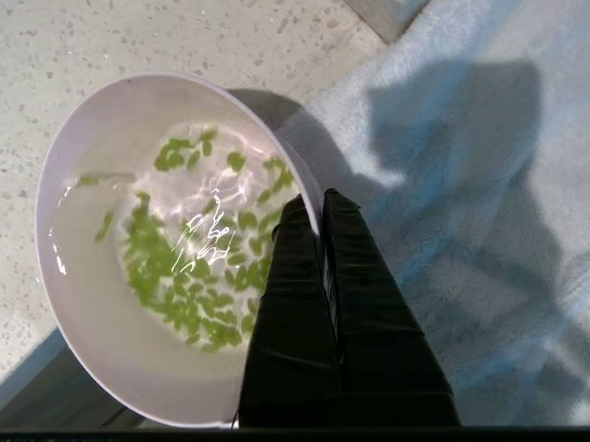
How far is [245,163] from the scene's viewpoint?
0.15 metres

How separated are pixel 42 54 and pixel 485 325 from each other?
0.779 ft

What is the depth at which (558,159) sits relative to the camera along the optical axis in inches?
5.85

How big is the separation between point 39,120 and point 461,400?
0.765ft

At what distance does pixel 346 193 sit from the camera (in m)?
0.16

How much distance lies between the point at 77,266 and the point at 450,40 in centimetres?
16.7

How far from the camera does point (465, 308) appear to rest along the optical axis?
6.23 inches

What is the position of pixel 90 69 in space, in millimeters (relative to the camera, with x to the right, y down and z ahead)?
(-98, -73, 186)

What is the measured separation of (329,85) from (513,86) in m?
0.07

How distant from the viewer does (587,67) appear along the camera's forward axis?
14.4cm

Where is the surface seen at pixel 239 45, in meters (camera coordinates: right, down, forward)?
(-0.025, -0.077, 0.173)

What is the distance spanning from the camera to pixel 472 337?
0.16 meters

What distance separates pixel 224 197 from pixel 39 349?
0.464ft

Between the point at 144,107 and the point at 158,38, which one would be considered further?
the point at 158,38

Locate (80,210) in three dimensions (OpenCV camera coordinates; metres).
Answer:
(-0.086, -0.004, 0.155)

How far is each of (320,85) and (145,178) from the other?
0.08m

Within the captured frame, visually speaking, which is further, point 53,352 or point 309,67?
point 53,352

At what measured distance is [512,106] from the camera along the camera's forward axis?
0.15m

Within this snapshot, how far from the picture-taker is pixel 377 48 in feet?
0.53

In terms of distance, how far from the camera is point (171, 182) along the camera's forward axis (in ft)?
0.51
